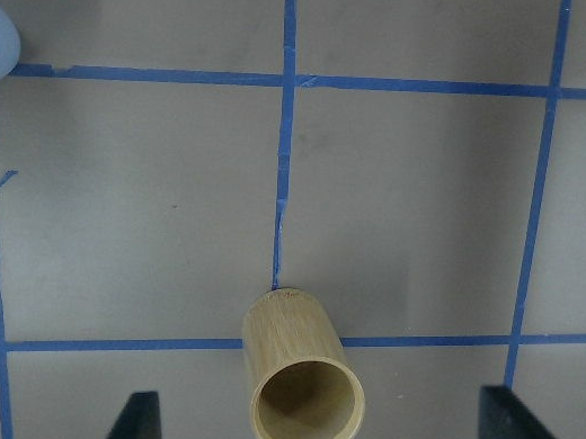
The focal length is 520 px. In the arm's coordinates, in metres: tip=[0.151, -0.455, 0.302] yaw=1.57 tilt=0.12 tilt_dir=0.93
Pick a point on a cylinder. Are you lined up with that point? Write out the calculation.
Cylinder: at (305, 391)
Going straight down, the gripper lands at: (258, 220)
Gap right in the picture ≈ 0.033 m
Gap up in the picture ≈ -0.134 m
Picture right, in the arm's axes = (cos(yaw), sin(yaw)) = (cos(1.57), sin(1.57)) = (0.001, 1.000)
Picture up, in the arm's axes = (-sin(yaw), cos(yaw)) = (-1.000, 0.001)
Move = gap right · picture right + gap up · picture up = 0.033 · (0.001, 1.000) + (-0.134) · (-1.000, 0.001) = (0.134, 0.033) m
New position = tip + move = (0.151, -0.455) + (0.134, 0.033) = (0.285, -0.422) m
Length of the move = √(0.134² + 0.033²) = 0.138 m
Lined up (within 0.02 m)? 0.138 ≥ 0.02, so no
